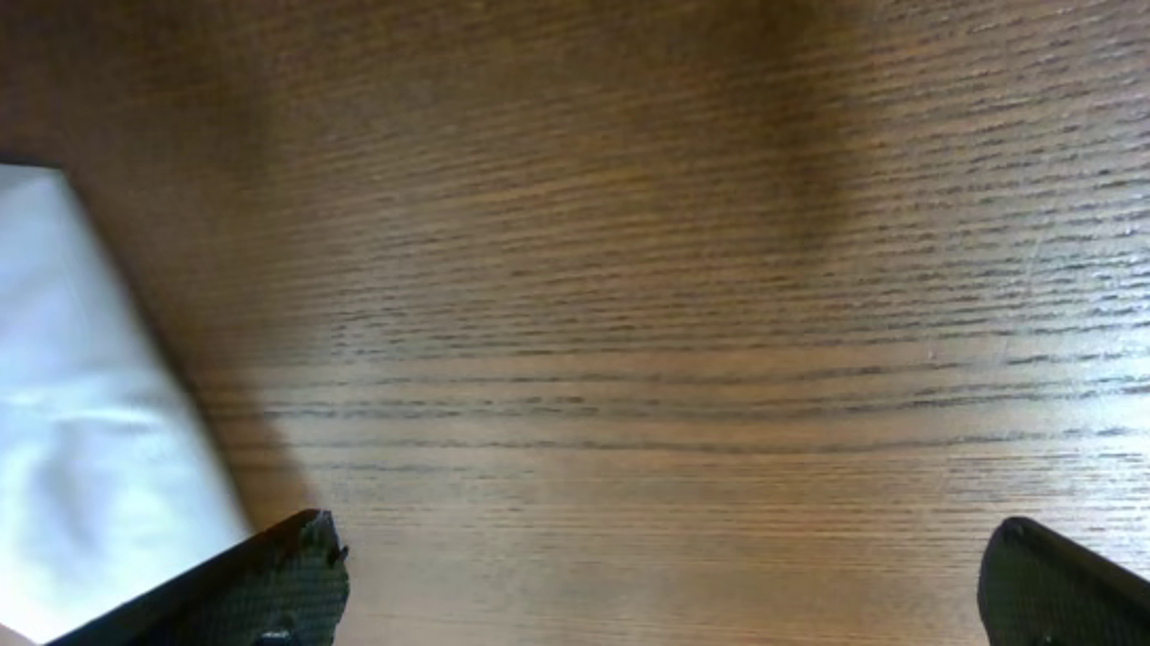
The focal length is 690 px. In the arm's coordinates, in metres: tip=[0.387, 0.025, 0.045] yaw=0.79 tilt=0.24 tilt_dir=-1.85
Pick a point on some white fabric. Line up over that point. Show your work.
White fabric: pixel (117, 511)
Going straight down, the gripper lands at: (718, 335)
Gap right in the image ≈ -0.192 m
Gap up in the image ≈ -0.096 m
Image right, in the arm's axes = (cos(yaw), sin(yaw)) = (cos(0.79), sin(0.79)) = (0.704, 0.710)
Image up, in the arm's axes = (-sin(yaw), cos(yaw)) = (-0.710, 0.704)
Move = gap right × image right + gap up × image up = -0.192 × (0.704, 0.710) + (-0.096) × (-0.710, 0.704) = (-0.067, -0.204) m
Goal = tip + move = (0.387, 0.025) + (-0.067, -0.204) = (0.320, -0.179) m
Distance to move = √((-0.067)² + (-0.204)²) = 0.215 m
Lined up before the move (within 0.02 m)? 0.215 ≥ 0.02, so no
